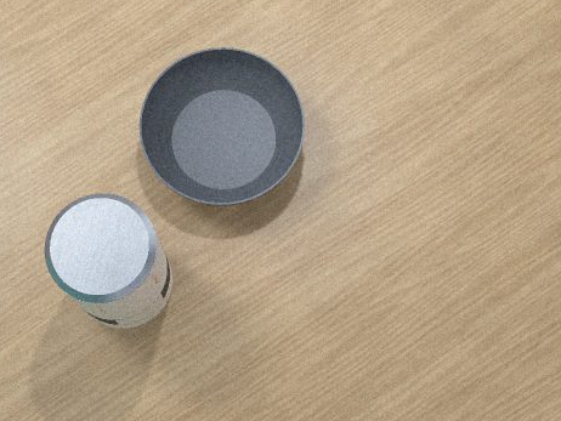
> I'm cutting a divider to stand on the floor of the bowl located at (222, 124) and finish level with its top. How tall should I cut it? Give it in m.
approx. 0.033 meters
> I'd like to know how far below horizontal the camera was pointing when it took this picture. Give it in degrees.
approx. 76 degrees
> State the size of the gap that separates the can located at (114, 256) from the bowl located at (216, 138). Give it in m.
approx. 0.033 meters
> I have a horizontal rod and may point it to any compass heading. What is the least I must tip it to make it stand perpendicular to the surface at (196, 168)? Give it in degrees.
approx. 90 degrees
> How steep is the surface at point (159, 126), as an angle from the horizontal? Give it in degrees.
approx. 51 degrees
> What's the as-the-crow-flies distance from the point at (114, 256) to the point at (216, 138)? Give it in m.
approx. 0.168 meters
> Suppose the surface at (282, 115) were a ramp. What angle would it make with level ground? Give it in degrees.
approx. 49 degrees
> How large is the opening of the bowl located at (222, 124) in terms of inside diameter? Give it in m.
approx. 0.111 meters
